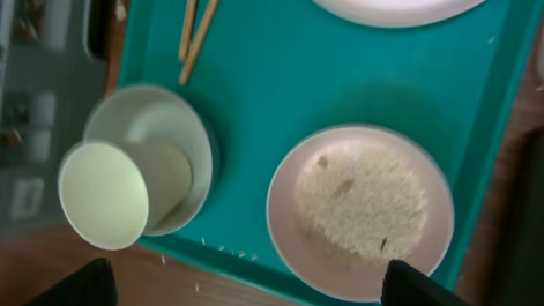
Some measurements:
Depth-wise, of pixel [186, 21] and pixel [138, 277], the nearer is pixel [186, 21].
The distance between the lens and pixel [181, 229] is 0.34 metres.
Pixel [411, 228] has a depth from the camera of 0.26 metres.
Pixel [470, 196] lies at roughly 0.27 metres from the camera.
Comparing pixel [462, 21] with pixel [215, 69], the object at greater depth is pixel [215, 69].
